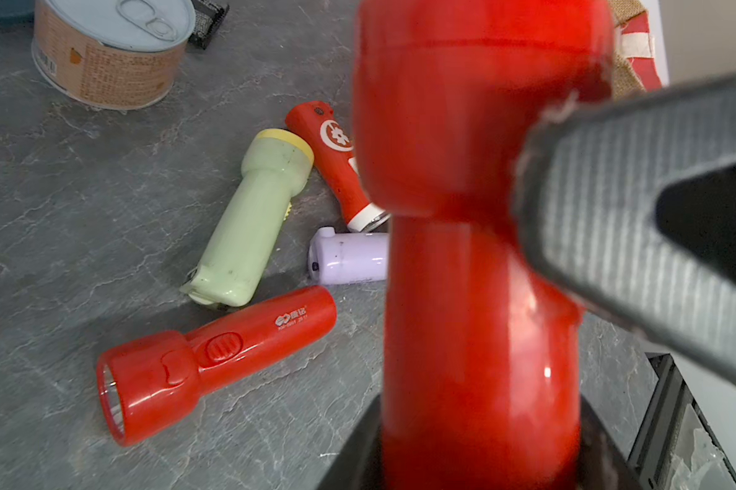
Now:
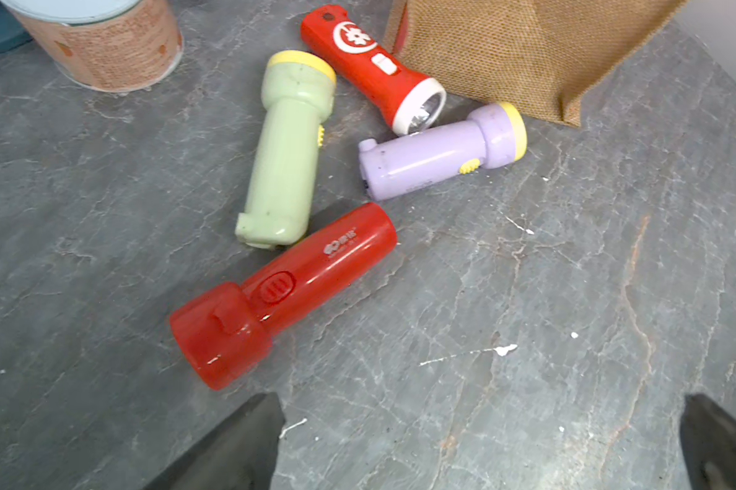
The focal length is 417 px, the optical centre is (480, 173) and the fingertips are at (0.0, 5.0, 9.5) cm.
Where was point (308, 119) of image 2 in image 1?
[283, 194]
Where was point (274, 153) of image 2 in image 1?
[248, 217]
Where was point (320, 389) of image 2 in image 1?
[217, 466]
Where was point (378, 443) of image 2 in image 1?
out of view
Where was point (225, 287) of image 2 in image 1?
[172, 334]
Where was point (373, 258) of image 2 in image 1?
[310, 339]
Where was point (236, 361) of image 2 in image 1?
[164, 415]
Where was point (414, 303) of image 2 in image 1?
[326, 391]
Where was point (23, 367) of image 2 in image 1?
out of view
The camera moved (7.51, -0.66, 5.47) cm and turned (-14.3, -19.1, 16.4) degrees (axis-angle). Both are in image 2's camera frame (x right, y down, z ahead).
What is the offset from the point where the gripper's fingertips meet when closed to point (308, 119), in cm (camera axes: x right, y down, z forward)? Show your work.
Match in image 1: (283, 194)
Lens distortion: small
Without the rotation = (283, 194) rotated by (14.3, 19.1, -16.4) degrees = (431, 124)
Shift in x = 431 - 308 = 123 px
Pixels from centre = 431 - 480 = -49 px
Depth = (focal length * move right - pixels from centre * move ahead) / shift = (417 * 7.51 - (-49) * 5.47) / 123 = (3131.67 - (-268.03)) / 123 = 3399.7 / 123 = 27.6 cm
Right of the camera ≈ -11.4 cm
Down from the camera ≈ -3.3 cm
Offset = (right, down, depth) - fingertips = (-11.4, -3.3, 27.6) - (0.0, 5.0, 9.5) = (-11.4, -8.3, 18.1) cm
Would the fingertips close on that exact spot? no
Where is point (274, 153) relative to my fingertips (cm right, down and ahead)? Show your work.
Match in image 1: (248, 217)
Lens distortion: small
Without the rotation = (248, 217) rotated by (14.3, 19.1, -16.4) degrees = (411, 152)
Shift in x = 411 - 274 = 137 px
Pixels from centre = 411 - 480 = -69 px
Depth = (focal length * move right - pixels from centre * move ahead) / shift = (417 * 7.51 - (-69) * 5.47) / 137 = (3131.67 - (-377.43)) / 137 = 3509.1 / 137 = 25.6 cm
Right of the camera = (x - centre x) * depth / focal length = (274 - 480) * 25.6 / 417 = -12.6 cm
Down from the camera = (y - centre y) * depth / focal length = (153 - 173) * 25.6 / 417 = -1.2 cm
Offset = (right, down, depth) - fingertips = (-12.6, -1.2, 25.6) - (0.0, 5.0, 9.5) = (-12.6, -6.2, 16.1) cm
Would the fingertips close on that exact spot? no
